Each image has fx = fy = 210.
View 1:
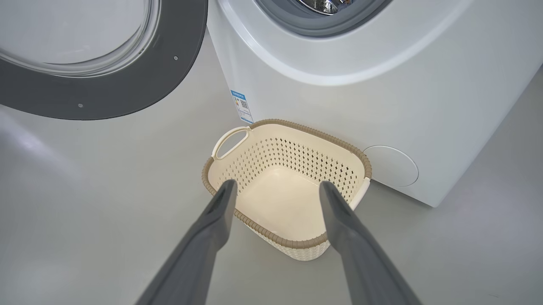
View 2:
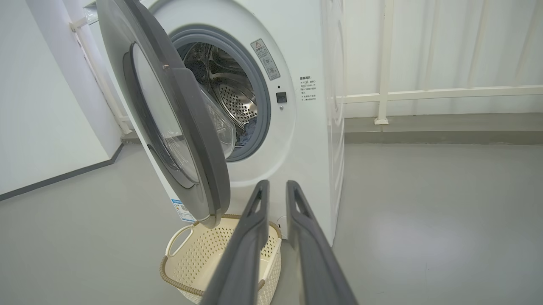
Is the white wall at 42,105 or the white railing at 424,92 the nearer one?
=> white railing
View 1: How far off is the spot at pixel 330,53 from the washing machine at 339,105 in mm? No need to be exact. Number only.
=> 90
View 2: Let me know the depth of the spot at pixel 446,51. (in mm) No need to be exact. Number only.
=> 920
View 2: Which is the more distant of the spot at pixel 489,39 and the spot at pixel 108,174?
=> spot at pixel 108,174
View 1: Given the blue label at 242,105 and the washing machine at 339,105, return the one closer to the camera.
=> washing machine
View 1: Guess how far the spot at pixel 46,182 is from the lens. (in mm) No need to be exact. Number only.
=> 680
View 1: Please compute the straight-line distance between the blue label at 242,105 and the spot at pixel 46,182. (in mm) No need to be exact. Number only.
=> 725
